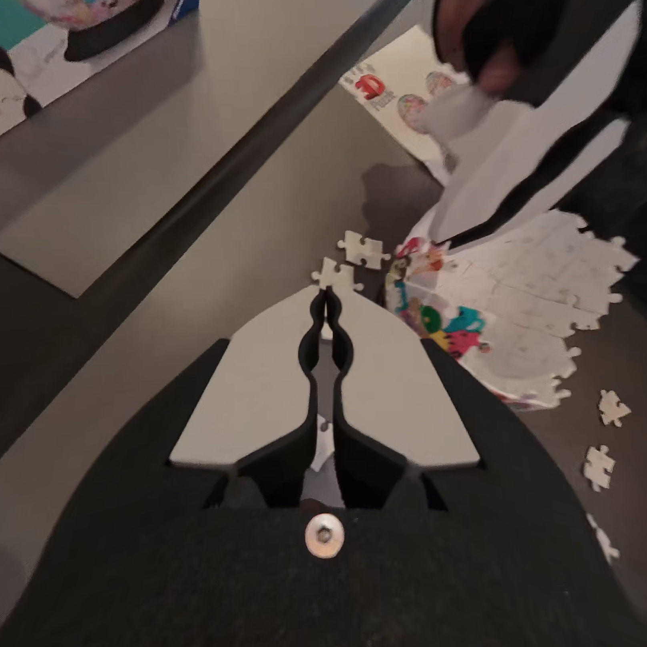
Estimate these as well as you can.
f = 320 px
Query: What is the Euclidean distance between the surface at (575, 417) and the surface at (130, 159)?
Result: 39.3 cm
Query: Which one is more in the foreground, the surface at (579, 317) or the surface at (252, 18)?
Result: The surface at (579, 317)
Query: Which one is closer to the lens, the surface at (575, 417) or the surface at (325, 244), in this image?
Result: The surface at (325, 244)
